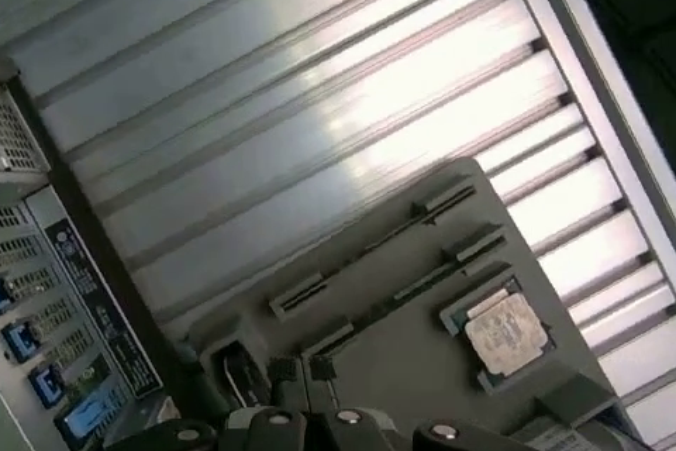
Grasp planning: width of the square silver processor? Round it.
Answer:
It's about 0.04 m across.
